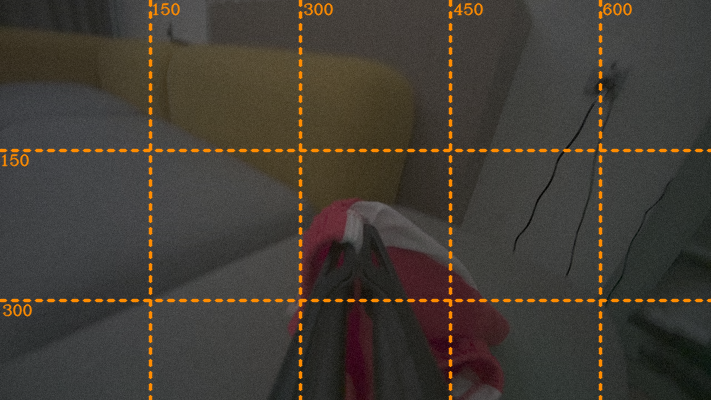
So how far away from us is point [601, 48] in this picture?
747 millimeters
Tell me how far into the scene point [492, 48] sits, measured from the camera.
687 millimeters
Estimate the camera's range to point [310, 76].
704 millimeters
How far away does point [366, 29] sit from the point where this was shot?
887 millimeters
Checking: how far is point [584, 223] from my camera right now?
879 millimeters
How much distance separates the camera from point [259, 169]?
890 millimeters
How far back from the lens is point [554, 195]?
912 millimeters
